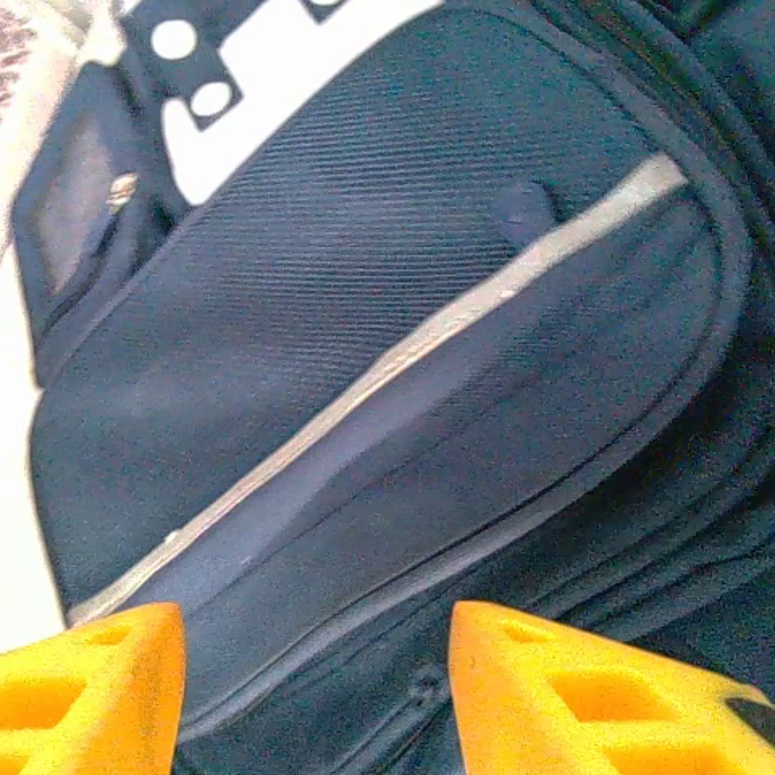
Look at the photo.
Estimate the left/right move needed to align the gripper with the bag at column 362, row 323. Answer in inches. 0.5 inches to the right, approximately.
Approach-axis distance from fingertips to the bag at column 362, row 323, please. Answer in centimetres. Around 10.1 centimetres to go.
